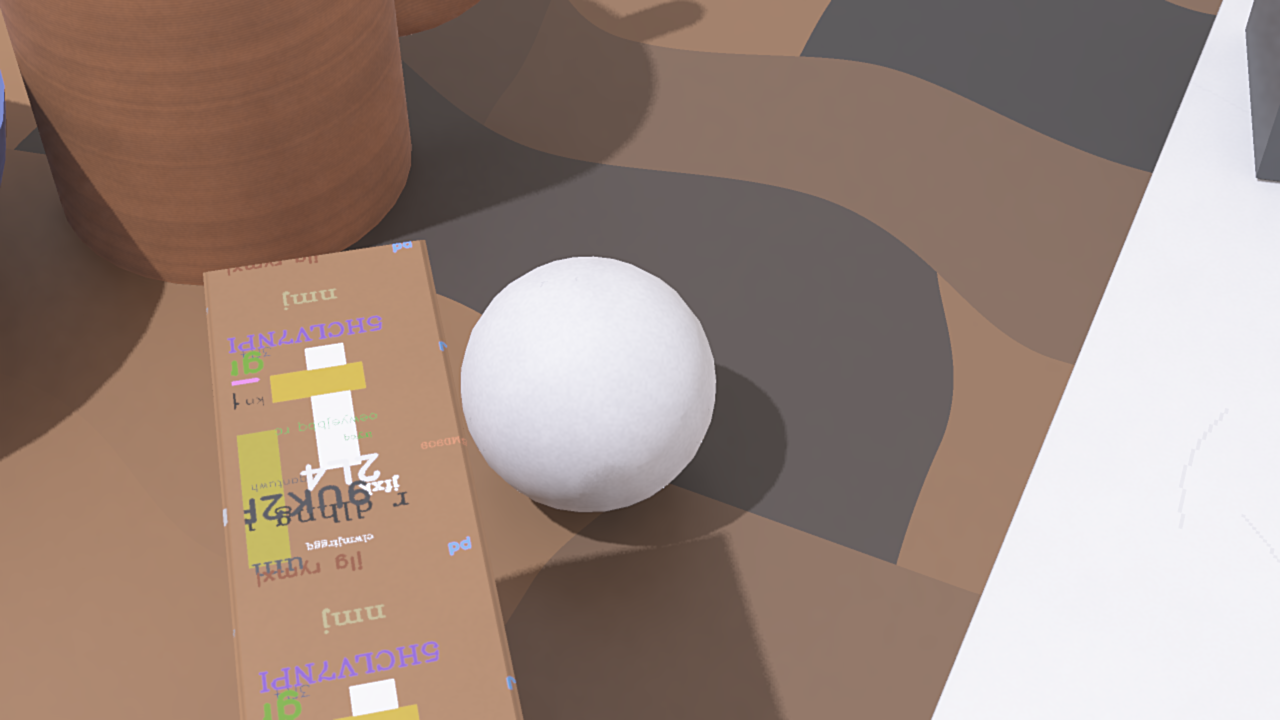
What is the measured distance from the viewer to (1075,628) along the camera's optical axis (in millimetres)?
301

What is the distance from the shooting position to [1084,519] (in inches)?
12.45

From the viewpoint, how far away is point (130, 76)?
318 mm

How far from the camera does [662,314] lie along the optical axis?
295mm

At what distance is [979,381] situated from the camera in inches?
13.30

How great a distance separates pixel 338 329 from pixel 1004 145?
196 millimetres

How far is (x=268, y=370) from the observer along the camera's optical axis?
22.4 centimetres

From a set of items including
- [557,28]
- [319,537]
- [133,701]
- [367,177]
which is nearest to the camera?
[319,537]

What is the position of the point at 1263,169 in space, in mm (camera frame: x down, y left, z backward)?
(-39, -127, -373)

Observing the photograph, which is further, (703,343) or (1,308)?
(1,308)

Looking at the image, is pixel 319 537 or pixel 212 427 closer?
pixel 319 537

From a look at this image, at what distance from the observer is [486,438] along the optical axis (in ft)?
0.976

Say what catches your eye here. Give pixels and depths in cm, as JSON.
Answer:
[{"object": "ball", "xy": [588, 384], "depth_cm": 28.7}]

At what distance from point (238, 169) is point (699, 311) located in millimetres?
90

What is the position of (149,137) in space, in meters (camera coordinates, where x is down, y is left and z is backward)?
(-0.040, 0.088, -0.328)

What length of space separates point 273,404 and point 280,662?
3.7cm

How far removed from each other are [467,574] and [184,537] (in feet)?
0.410

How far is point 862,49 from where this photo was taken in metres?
0.405
